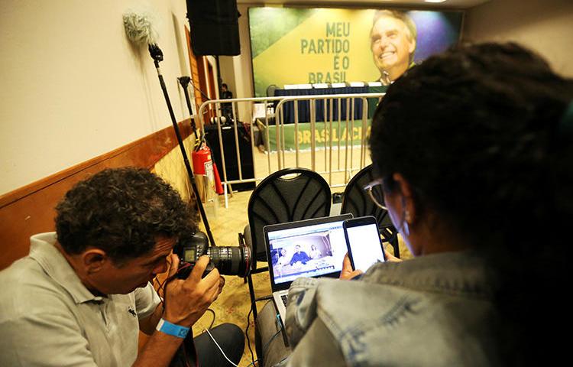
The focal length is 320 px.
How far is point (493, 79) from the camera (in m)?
0.438
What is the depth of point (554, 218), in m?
0.405
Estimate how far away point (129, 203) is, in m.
0.765
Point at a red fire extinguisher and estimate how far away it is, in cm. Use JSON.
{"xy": [206, 167], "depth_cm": 249.1}
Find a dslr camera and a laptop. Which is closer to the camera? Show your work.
Dslr camera: at (215, 254), depth ~ 97.6 cm
Laptop: at (303, 253), depth ~ 118.1 cm
Depths: 97.6 < 118.1
Answer: dslr camera
